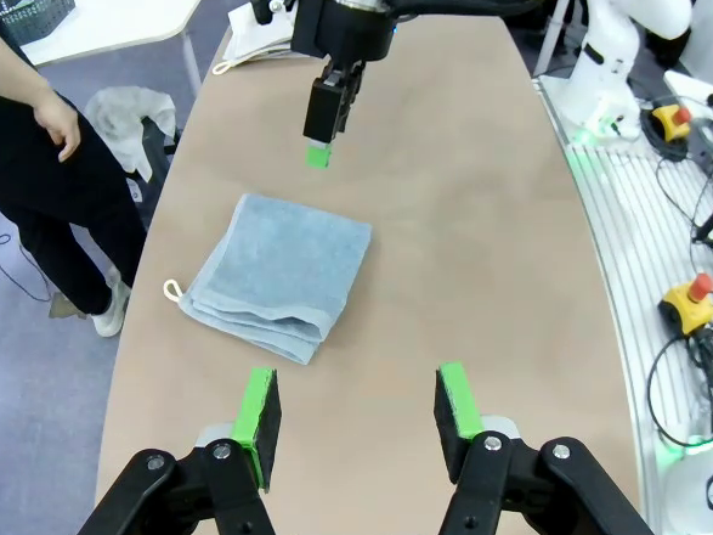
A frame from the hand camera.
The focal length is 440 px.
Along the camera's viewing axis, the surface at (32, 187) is 71.7 centimetres out.
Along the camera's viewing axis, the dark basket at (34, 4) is 83.6 centimetres out.
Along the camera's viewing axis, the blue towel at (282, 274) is 51.3 centimetres out.
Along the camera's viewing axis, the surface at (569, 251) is 53.7 centimetres out.
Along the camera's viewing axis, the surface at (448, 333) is 48.0 centimetres out.
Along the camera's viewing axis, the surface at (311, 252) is 52.8 centimetres out.
